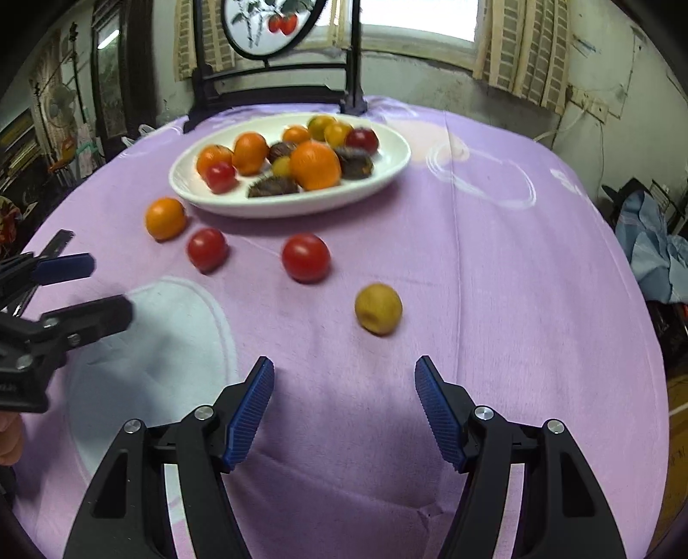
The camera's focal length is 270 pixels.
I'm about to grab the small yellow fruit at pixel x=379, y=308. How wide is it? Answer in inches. 1.0 in.
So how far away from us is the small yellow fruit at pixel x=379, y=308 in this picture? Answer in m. 0.136 m.
